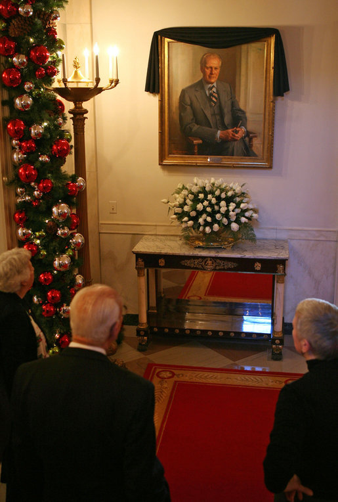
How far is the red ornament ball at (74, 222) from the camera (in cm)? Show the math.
Endpoints: (73, 213), (73, 230)
Physical size ~ 14.5 cm
Apparent size = 230 - 213 = 17 px
Focal length ~ 540 px
Depth = focal length * physical size / apparent size = 540 * 14.5 / 17 = 460.6 cm
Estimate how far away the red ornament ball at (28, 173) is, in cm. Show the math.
Endpoints: (27, 163), (27, 183)
Physical size ~ 15.1 cm
Apparent size = 183 - 163 = 20 px
Depth = focal length * physical size / apparent size = 540 * 15.1 / 20 = 407.7 cm
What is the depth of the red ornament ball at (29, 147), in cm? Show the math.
Endpoints: (20, 146), (35, 146)
Physical size ~ 12.0 cm
Apparent size = 35 - 20 = 15 px
Depth = focal length * physical size / apparent size = 540 * 12.0 / 15 = 432.0 cm
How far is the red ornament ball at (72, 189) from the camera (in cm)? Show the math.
Endpoints: (72, 182), (72, 196)
Physical size ~ 11.4 cm
Apparent size = 196 - 182 = 14 px
Depth = focal length * physical size / apparent size = 540 * 11.4 / 14 = 439.7 cm
